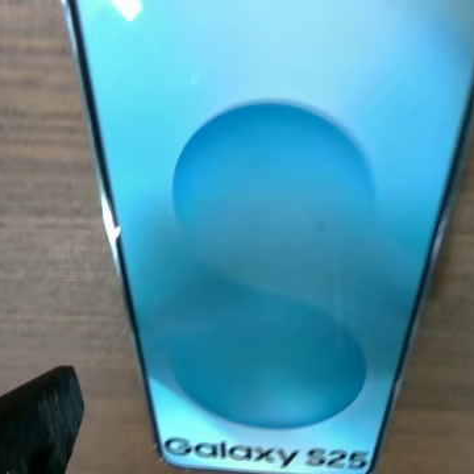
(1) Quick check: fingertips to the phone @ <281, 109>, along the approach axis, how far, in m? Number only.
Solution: 0.008
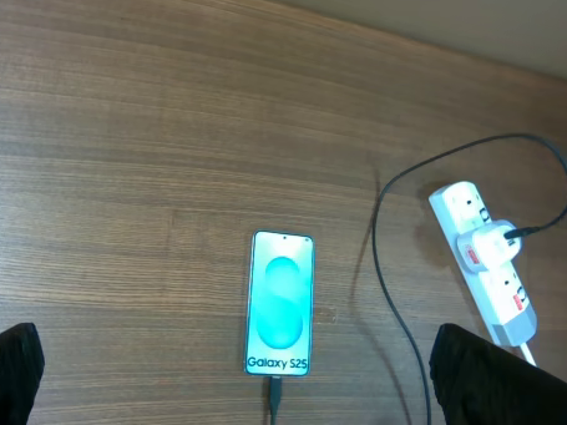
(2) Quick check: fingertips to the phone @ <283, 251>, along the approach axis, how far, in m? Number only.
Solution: 0.298
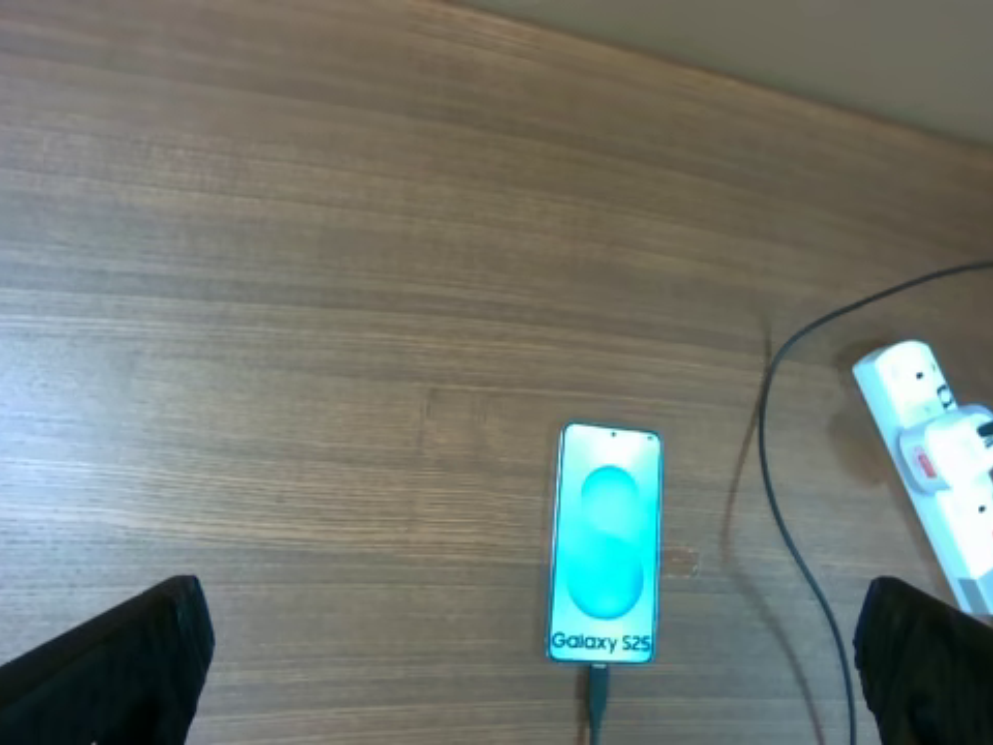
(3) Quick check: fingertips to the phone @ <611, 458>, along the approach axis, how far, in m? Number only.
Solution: 0.297
